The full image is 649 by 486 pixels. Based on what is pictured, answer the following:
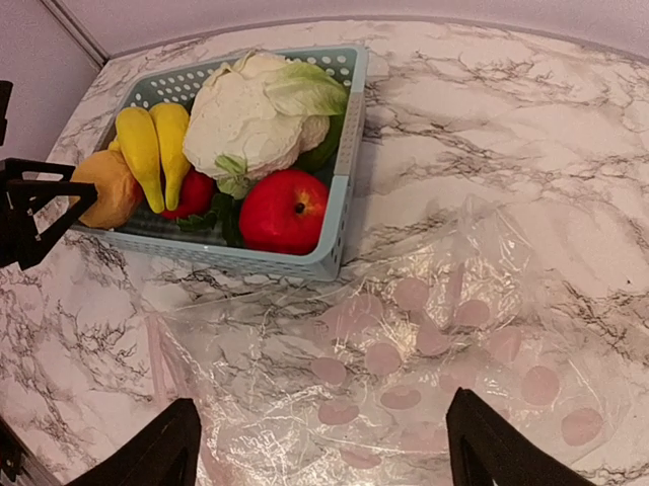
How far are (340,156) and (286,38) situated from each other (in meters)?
0.315

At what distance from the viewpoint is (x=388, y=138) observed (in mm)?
337

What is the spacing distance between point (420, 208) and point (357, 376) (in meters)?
0.154

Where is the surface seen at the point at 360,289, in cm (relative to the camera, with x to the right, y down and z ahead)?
(3.6, 4.1, 28.8)

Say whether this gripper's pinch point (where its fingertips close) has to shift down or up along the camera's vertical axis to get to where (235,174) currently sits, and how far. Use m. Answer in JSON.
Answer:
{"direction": "up", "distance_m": 0.100}

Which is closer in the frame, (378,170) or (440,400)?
(440,400)

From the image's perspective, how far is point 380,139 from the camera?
1.112 ft

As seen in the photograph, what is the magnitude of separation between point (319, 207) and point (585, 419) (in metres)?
0.280

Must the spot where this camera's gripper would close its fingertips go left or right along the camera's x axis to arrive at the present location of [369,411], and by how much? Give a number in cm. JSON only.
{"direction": "right", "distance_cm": 3.9}

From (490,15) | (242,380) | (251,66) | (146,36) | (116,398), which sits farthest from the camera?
(146,36)

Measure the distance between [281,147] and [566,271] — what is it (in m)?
0.256

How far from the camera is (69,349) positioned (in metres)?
0.345

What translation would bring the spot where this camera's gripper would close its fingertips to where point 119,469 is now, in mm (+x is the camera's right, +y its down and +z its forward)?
(-44, -3, -39)

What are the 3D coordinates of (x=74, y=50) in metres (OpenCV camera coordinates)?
(-0.557, -0.438, 0.586)

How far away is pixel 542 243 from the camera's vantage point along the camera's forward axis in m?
0.260

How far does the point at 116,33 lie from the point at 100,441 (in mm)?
757

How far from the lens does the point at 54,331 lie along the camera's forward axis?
36.3 cm

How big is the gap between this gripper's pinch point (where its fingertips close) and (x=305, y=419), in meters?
0.190

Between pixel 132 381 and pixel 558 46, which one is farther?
pixel 558 46

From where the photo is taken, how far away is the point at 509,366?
23.3cm

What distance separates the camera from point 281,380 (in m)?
0.276

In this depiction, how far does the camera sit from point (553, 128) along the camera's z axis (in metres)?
0.295

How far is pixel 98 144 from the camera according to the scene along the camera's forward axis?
0.336 meters

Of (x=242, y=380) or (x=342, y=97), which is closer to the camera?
(x=342, y=97)

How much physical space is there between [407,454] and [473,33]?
474 millimetres

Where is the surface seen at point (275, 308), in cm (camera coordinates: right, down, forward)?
(-3.6, 5.9, 30.1)

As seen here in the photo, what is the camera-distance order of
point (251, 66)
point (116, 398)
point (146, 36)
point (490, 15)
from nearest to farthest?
point (251, 66)
point (116, 398)
point (490, 15)
point (146, 36)
